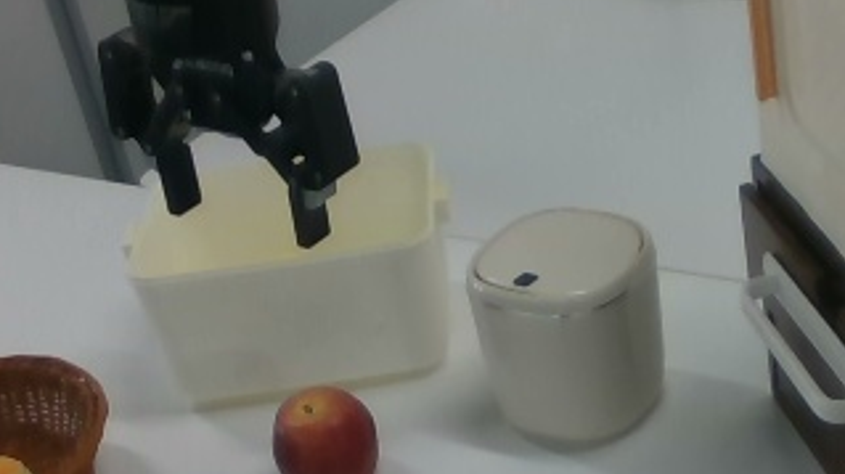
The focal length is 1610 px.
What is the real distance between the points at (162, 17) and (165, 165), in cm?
11.9
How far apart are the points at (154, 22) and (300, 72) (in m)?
0.075
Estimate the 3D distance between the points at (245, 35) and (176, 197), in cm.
13.6
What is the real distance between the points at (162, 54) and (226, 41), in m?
0.033
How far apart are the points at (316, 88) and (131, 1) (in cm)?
10.0
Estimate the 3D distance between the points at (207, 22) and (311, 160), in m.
0.086
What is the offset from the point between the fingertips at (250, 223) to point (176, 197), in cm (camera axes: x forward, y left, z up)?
0.6, 4.3, 1.5
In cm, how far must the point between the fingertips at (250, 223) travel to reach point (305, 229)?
5.2
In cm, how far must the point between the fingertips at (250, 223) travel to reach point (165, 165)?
5.6
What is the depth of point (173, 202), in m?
0.906
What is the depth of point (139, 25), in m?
0.807
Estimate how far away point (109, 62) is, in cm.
86.8
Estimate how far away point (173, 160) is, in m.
0.899
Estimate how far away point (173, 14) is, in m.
0.793
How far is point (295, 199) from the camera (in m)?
0.856
